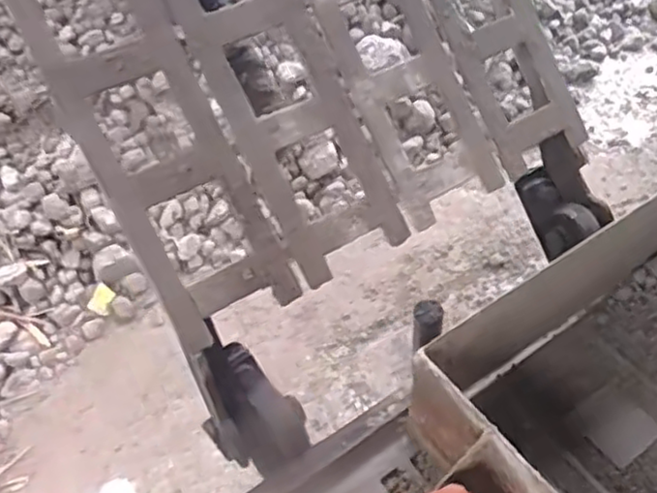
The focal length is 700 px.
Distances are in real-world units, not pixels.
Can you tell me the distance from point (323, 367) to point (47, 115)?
1140 mm

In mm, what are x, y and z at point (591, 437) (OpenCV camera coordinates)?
(260, 187, 668)

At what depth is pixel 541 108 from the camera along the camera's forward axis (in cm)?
76.7

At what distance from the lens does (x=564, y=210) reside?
0.78 meters

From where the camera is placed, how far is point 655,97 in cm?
247.9

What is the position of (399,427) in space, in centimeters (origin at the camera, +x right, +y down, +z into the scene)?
(7.0, 17.5, 66.6)

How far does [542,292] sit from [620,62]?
2.33 m

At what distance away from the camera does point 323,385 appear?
67.36 inches

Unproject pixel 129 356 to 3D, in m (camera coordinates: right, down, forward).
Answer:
(-0.510, 0.288, 1.844)

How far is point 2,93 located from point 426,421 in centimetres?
193.6

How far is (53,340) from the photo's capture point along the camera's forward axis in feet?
6.17

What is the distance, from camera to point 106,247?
6.543 ft

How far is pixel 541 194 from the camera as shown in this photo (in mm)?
817

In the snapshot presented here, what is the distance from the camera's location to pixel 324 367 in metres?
1.73

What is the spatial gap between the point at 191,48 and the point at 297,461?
0.39 metres

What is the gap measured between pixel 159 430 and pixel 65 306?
1.622 ft

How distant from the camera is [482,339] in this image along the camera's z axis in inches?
24.74

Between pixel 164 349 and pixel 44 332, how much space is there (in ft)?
1.04
